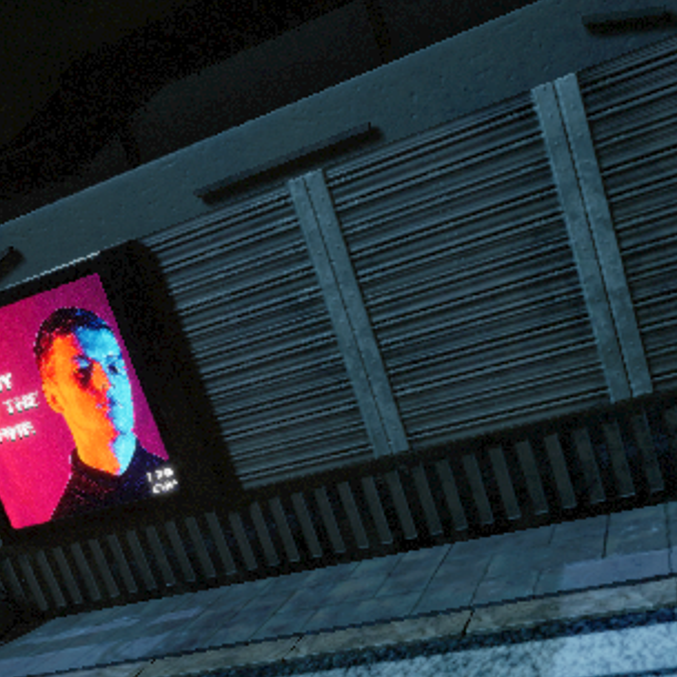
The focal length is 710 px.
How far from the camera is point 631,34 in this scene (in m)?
4.53

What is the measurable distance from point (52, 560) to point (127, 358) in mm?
2239

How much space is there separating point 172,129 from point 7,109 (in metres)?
1.60

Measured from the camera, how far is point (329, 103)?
542 cm

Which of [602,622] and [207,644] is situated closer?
[602,622]

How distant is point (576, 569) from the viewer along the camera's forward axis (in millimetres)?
4175

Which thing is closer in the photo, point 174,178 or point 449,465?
point 449,465

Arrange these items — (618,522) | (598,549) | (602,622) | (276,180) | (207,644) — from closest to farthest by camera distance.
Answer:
(602,622) < (598,549) < (618,522) < (207,644) < (276,180)

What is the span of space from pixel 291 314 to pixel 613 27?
2.99 metres

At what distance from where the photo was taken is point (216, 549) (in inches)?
249

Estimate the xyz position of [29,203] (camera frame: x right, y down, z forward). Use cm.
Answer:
(-310, -133, 834)

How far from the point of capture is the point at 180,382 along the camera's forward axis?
609cm

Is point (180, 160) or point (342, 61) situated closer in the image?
point (180, 160)

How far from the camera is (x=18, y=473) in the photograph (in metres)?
7.14

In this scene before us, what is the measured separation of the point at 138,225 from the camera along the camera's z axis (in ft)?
20.4

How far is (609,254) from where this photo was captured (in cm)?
469

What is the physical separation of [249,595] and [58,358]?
268cm

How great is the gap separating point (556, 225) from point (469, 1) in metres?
2.49

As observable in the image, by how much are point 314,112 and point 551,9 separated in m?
1.78

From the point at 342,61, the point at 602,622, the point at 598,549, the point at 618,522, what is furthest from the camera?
the point at 342,61

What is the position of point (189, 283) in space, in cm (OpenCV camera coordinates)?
(-112, -40, 604)

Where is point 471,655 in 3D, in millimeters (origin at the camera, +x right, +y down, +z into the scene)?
(748, 1785, 3737)

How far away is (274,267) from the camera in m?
5.72
